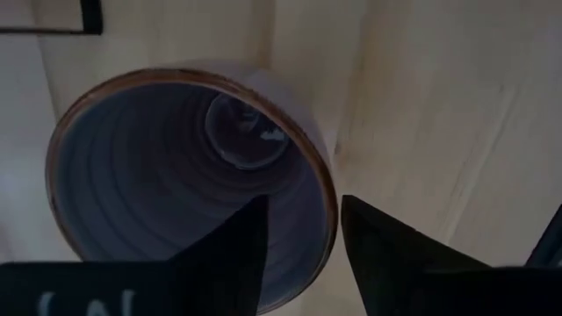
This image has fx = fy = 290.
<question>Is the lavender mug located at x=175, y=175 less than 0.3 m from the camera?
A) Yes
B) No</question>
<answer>A)</answer>
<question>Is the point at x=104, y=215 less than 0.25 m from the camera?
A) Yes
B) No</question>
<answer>A)</answer>
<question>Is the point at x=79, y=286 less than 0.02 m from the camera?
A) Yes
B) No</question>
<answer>B)</answer>
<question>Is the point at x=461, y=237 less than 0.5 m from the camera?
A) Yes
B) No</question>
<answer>A)</answer>
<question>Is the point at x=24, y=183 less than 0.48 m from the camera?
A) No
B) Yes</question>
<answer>B)</answer>
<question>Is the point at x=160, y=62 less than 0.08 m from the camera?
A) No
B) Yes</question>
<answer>A)</answer>
